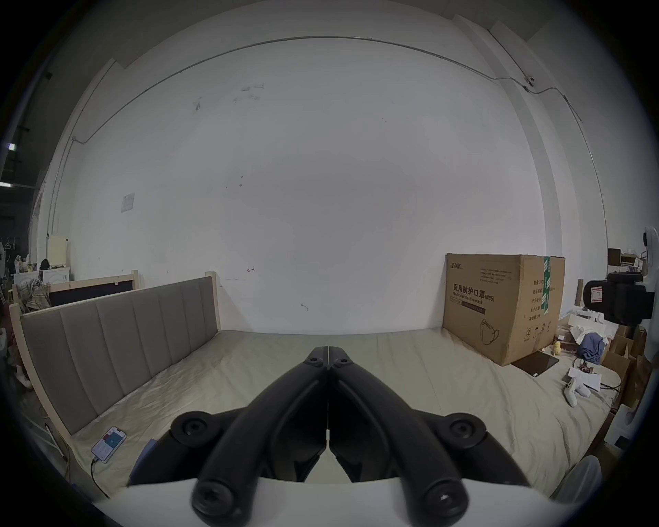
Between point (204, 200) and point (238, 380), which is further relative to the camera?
point (204, 200)

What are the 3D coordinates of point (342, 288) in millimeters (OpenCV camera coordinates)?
(76, 141, 1155)

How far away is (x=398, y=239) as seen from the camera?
1.144m

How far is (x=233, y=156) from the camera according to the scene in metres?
1.103

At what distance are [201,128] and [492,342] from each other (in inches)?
92.36

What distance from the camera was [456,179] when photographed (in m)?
1.118

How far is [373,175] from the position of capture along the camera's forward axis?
3.678ft

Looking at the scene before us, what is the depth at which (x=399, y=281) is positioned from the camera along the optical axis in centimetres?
115.8

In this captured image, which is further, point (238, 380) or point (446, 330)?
point (446, 330)

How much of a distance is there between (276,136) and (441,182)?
115.6 cm

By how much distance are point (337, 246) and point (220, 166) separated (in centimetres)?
98.4

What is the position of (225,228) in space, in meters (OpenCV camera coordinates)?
(-0.672, -0.230, 1.129)

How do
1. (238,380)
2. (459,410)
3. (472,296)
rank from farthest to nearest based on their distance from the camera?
(472,296)
(238,380)
(459,410)

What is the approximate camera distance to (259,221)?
1130 mm

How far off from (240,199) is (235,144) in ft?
1.423

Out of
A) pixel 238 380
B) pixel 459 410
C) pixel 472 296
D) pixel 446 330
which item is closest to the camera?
pixel 459 410

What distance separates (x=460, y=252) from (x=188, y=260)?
6.150 ft

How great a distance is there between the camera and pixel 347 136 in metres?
1.105

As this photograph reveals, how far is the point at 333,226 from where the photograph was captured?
113.7 cm

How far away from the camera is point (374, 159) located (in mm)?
1115

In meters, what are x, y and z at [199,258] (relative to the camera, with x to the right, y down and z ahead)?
(-0.884, -0.037, 1.133)

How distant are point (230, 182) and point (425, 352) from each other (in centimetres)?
151.6
